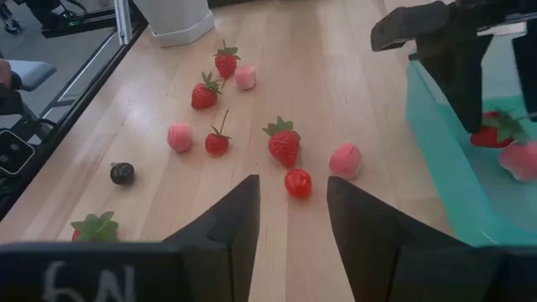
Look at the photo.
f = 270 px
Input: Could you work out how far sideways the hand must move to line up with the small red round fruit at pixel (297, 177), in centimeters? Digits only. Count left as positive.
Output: -1.5
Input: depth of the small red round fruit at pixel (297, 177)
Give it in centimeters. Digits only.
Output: 24.4
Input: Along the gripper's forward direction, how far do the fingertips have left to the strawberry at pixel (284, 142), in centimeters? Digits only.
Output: 15.8
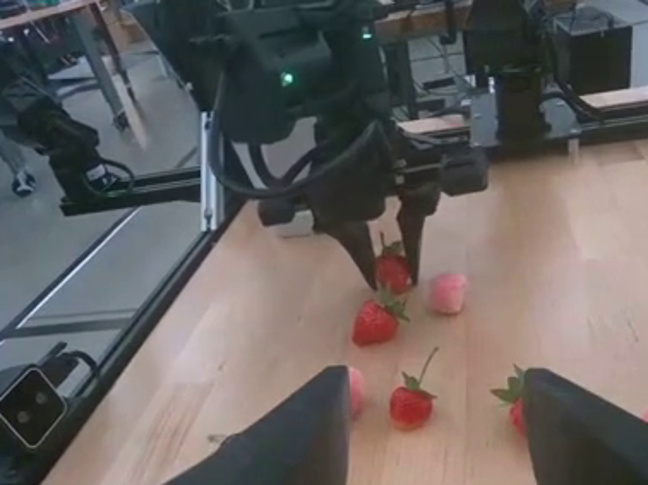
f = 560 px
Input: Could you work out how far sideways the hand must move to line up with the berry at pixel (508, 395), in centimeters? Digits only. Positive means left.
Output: -5.8
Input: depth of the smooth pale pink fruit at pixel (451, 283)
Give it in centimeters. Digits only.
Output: 43.0
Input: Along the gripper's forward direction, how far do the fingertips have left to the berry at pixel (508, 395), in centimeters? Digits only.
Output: 19.5
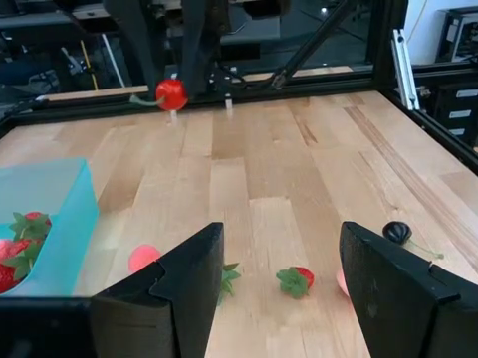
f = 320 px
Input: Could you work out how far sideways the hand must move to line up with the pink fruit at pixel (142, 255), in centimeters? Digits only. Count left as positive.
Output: 11.1
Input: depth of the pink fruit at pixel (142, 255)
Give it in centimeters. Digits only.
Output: 28.8
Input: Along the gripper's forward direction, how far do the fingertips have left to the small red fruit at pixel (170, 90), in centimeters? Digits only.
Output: 16.2
